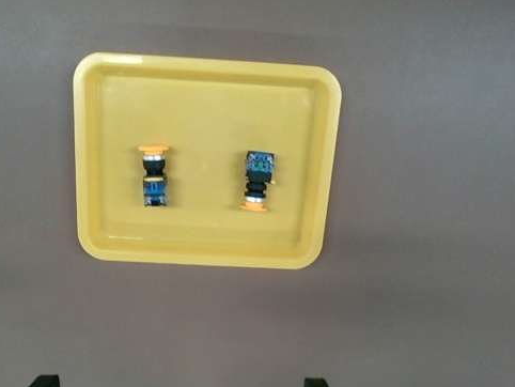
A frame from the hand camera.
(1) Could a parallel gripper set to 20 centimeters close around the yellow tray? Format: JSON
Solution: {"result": false}
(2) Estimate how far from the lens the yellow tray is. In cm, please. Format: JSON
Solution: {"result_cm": 54.4}
